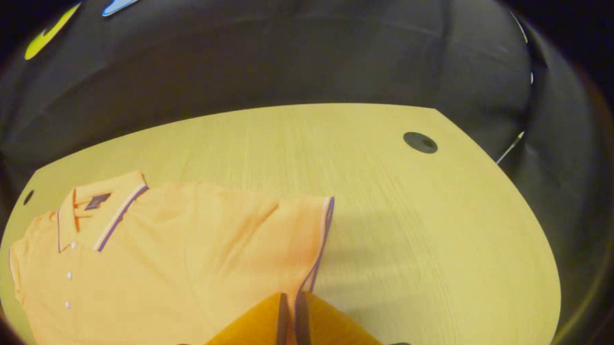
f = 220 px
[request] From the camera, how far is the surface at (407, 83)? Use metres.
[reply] 0.378 m
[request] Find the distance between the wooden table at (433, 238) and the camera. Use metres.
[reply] 0.163 m
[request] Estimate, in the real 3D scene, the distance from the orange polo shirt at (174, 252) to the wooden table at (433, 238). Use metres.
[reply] 0.227 m
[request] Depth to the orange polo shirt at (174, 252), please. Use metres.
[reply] 0.148 m
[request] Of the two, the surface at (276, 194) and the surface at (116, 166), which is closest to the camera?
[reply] the surface at (276, 194)
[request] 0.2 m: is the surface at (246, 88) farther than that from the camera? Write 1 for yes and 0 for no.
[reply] 1
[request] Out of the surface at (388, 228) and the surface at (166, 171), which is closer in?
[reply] the surface at (388, 228)
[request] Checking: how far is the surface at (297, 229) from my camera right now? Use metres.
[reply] 0.173 m
